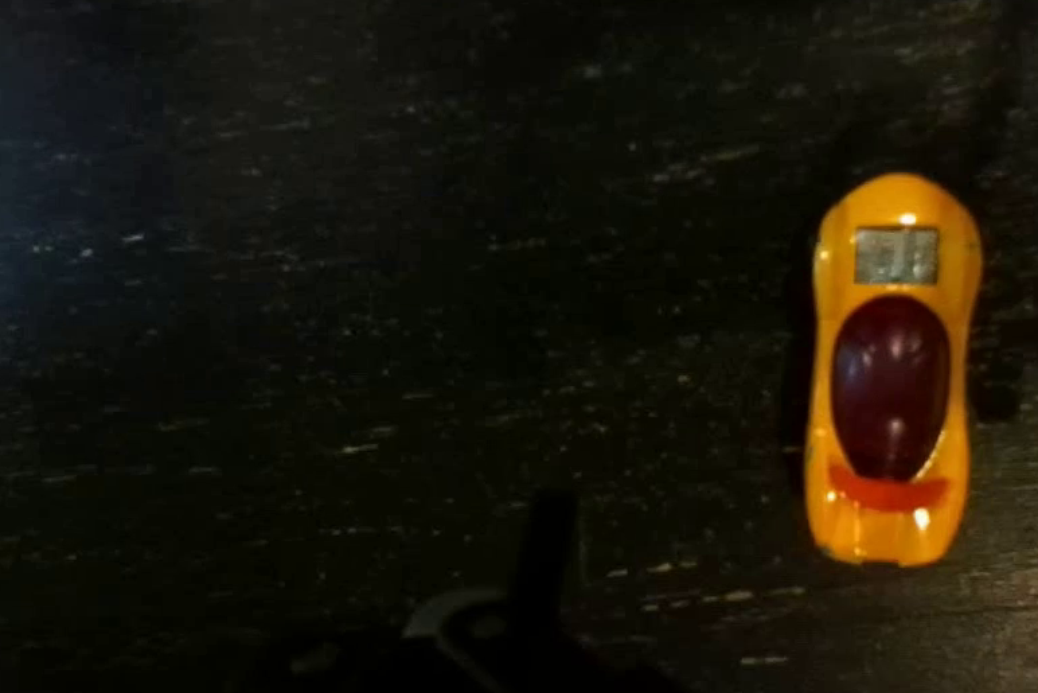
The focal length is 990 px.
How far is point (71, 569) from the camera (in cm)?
23.0
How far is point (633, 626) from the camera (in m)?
0.217
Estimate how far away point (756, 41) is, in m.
0.186
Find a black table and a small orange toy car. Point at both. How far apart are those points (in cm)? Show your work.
Black table: at (335, 320), depth ~ 20.9 cm
Small orange toy car: at (893, 522), depth ~ 17.9 cm
Gap in the image plane ~ 11.8 cm
Depth gap = 20.9 - 17.9 = 3.0 cm
Total distance = sqrt(gap in the image plane**2 + depth gap**2) = sqrt(11.8**2 + 3.0**2) = 12.2 cm
